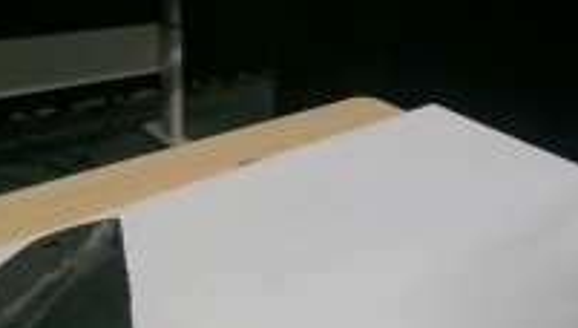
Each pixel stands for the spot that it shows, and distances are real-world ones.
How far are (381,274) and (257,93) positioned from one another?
216.5cm

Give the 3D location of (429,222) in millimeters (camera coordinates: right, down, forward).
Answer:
(114, 47, 492)

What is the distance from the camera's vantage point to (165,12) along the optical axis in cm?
190.2

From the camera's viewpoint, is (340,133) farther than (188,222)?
Yes

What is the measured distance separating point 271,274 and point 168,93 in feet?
5.462

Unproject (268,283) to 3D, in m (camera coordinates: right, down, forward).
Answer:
(-0.012, 0.079, 0.415)

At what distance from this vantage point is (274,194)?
0.514m

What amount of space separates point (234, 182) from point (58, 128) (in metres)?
1.841

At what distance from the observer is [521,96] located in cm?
109.8

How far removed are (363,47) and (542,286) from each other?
111.3 cm

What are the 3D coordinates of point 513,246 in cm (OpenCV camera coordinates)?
(17.7, 6.4, 47.1)

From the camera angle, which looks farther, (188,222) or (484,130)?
(484,130)

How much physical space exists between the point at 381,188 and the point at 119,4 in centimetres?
187.2

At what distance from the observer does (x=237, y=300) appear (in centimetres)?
39.8

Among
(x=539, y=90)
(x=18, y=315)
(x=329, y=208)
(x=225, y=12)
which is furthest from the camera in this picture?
(x=225, y=12)

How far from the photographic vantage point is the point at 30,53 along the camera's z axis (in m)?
1.828

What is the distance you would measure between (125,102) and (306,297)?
2.160 metres

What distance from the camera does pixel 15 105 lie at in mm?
2235

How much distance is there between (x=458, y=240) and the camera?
1.550 ft

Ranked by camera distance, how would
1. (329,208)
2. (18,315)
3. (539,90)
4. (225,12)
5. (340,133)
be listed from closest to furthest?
(18,315) < (329,208) < (340,133) < (539,90) < (225,12)

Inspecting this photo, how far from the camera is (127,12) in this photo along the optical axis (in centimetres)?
223.8

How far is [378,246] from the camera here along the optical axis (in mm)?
461

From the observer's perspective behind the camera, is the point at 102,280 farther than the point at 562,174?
No
